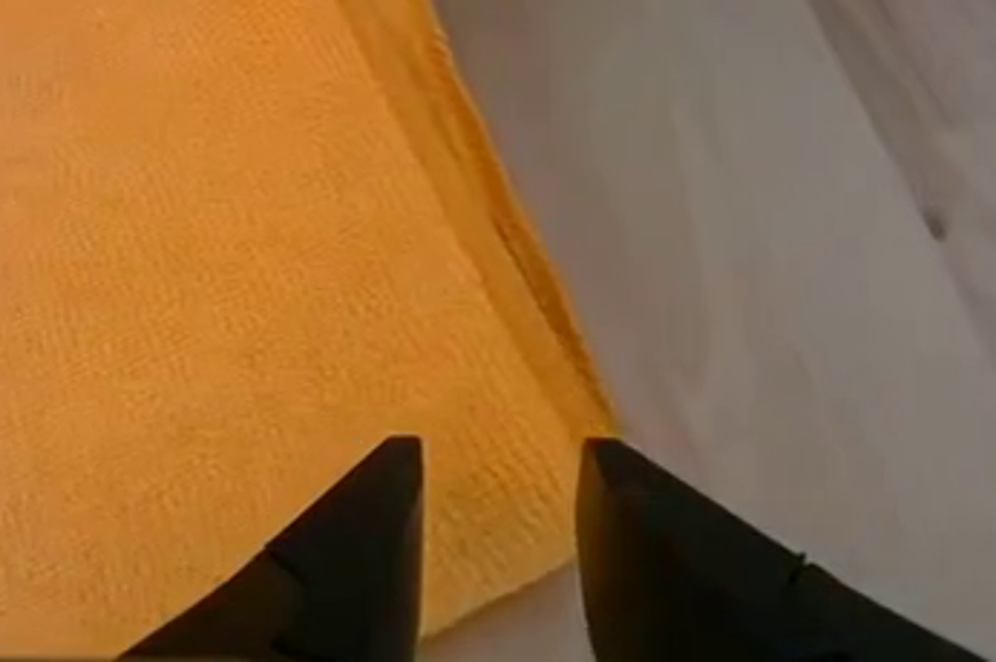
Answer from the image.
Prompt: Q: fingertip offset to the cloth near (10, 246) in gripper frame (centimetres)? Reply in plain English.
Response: 8 cm to the left, 1 cm up and 7 cm forward in the hand's frame.

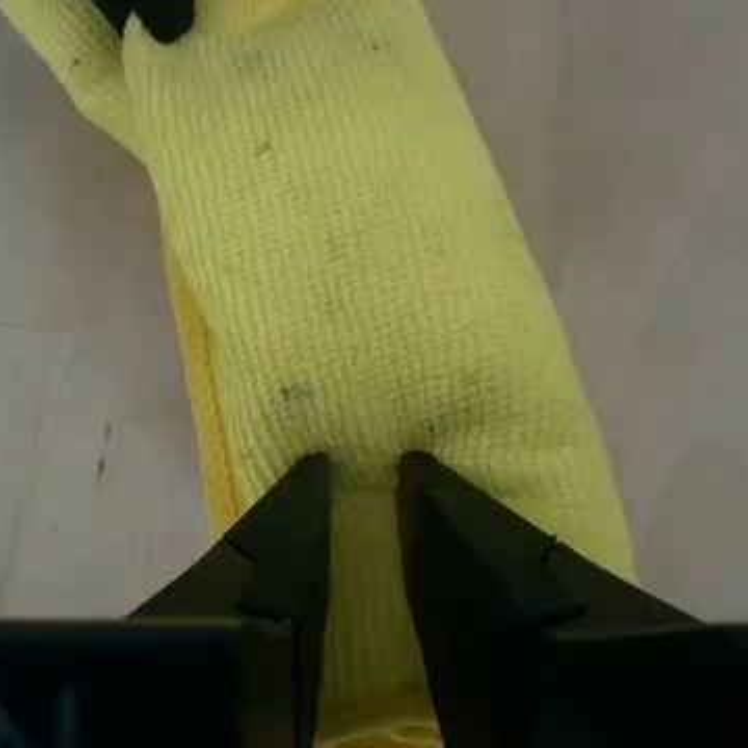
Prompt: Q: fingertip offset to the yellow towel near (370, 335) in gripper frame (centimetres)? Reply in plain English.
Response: 0 cm to the right, 3 cm up and 0 cm back in the hand's frame.

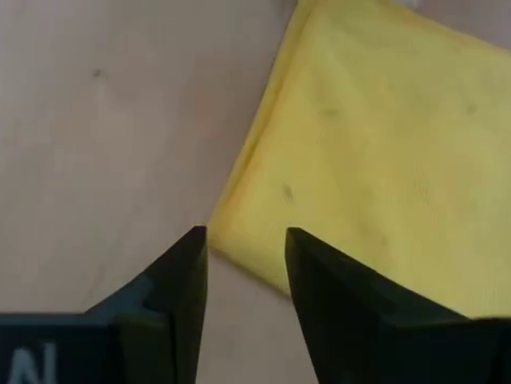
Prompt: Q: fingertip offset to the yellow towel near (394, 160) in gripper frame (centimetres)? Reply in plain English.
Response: 9 cm to the right, 1 cm up and 9 cm forward in the hand's frame.

